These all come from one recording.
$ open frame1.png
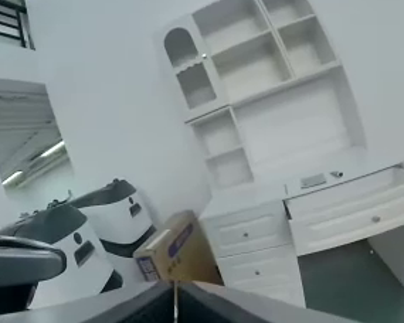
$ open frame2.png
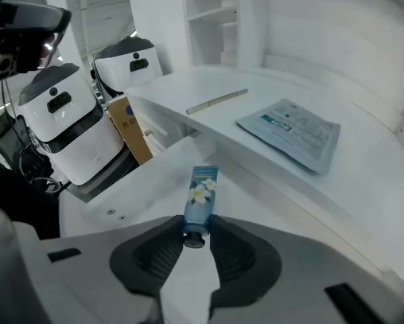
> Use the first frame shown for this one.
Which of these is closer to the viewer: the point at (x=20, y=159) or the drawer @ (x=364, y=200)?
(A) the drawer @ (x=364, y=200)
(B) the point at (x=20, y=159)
A
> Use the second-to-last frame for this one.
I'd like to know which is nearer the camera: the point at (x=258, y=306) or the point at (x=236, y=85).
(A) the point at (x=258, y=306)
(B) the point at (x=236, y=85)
A
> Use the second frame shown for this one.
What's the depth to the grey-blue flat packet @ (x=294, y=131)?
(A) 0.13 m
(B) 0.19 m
A
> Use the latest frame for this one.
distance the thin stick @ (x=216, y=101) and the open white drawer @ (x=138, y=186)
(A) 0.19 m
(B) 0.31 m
A
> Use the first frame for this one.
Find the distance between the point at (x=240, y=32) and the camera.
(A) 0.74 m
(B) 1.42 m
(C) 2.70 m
B
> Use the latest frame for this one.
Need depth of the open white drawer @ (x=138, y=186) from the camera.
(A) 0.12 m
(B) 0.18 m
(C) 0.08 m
B
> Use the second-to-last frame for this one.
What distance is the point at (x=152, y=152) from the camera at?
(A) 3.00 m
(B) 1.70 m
B
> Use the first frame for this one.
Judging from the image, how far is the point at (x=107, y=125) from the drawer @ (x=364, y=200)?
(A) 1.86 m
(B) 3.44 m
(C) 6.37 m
A
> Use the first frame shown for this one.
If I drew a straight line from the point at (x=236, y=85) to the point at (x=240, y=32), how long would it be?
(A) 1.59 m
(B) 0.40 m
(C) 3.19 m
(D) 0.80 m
B
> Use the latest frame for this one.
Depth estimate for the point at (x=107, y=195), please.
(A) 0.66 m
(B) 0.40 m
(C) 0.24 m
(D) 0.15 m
D
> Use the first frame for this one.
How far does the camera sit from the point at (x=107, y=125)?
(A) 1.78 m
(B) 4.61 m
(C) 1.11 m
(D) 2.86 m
A
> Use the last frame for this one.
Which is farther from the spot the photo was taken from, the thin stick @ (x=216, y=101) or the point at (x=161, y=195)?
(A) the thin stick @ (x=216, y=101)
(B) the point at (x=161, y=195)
B
